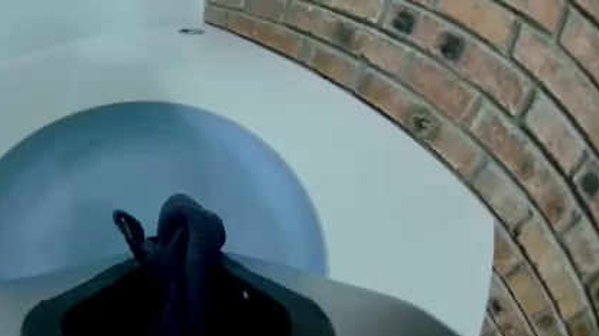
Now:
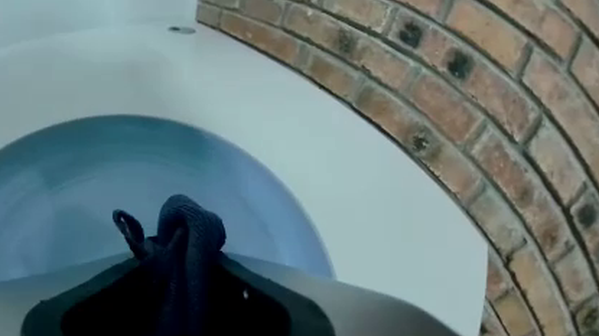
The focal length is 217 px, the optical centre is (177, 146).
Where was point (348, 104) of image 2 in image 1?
[351, 92]
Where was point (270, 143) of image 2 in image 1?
[276, 128]
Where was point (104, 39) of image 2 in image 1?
[119, 43]
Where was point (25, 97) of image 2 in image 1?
[52, 96]
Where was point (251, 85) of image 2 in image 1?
[258, 79]
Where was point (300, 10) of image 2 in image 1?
[301, 7]
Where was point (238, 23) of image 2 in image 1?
[244, 22]
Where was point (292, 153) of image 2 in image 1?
[296, 136]
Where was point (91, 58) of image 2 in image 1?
[109, 61]
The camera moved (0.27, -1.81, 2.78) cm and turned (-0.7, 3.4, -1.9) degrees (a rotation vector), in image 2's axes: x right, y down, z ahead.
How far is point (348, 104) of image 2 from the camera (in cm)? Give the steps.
In image 1: (351, 92)
Lens distortion: too large to triangulate
Depth by eye ≈ 30.8 cm
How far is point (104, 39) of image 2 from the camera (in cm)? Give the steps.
In image 1: (119, 43)
Lens distortion: too large to triangulate
Depth by eye ≈ 41.6 cm
